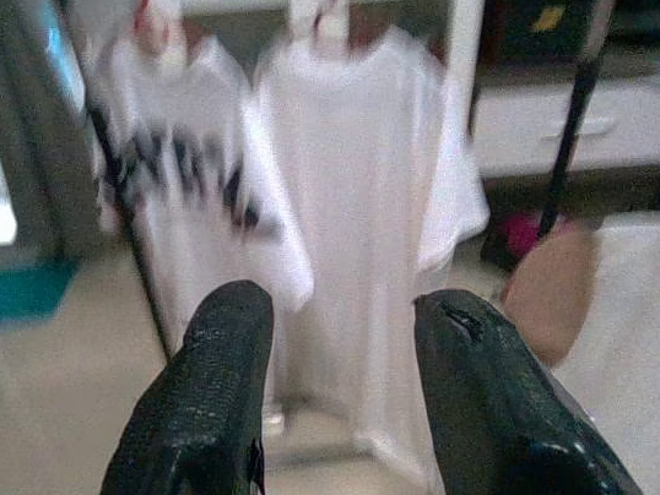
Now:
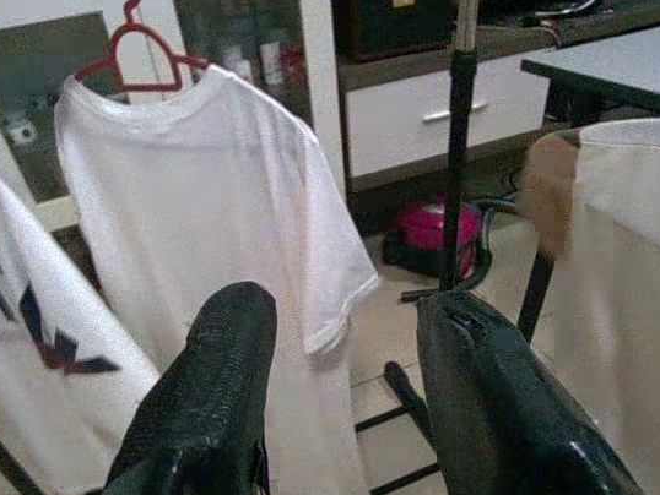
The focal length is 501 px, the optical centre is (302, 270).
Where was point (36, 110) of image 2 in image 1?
hidden
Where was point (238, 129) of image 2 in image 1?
[396, 90]
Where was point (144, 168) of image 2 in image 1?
[316, 114]
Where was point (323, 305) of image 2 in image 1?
[431, 233]
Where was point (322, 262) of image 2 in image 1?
[438, 198]
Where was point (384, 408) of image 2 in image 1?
hidden
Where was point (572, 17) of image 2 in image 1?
out of view
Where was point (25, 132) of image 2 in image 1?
hidden
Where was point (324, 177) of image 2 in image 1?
[453, 132]
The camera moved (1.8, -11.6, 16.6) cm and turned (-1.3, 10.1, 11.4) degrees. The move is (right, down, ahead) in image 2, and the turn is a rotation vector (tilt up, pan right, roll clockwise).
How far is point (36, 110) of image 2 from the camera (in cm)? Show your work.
Same point in image 1: hidden, so can't triangulate
Estimated depth ≈ 90.6 cm
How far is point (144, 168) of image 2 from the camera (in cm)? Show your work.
Same point in image 1: (316, 114)
Lens distortion: small
With the camera's turn undone = (316, 114) rotated by (1.3, -10.1, -11.4) degrees = (194, 108)
Parallax in y = 108 - 168 = -60 px
Pixels from centre = 108 - 270 = -162 px
Depth = (focal length * move down - pixels from centre * move ahead) / parallax = (501 * (-11.6) - (-162) * 16.6) / (-60) = (-5811.6 - (-2689.2)) / (-60) = -3122.4 / (-60) = 52.0 cm
